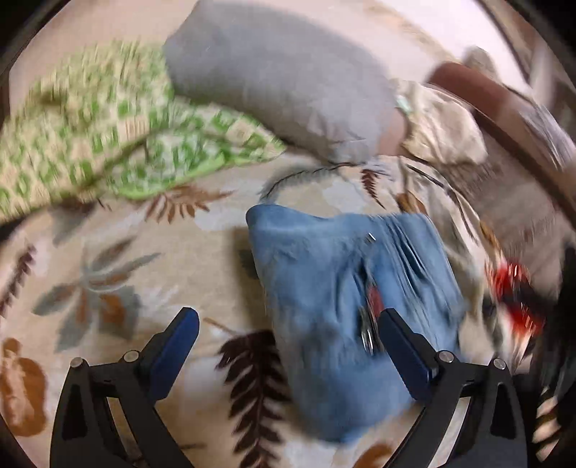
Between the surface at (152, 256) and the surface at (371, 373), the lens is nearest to the surface at (371, 373).
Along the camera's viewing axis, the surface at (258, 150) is 39.2 centimetres out.
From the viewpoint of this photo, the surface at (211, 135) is 34.8 centimetres away.
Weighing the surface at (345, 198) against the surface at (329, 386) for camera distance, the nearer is the surface at (329, 386).
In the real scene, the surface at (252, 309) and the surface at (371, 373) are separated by 12.8 centimetres, point to point.
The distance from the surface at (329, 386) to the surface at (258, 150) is 39.5 centimetres.
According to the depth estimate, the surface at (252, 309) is 20.9 centimetres from the camera.
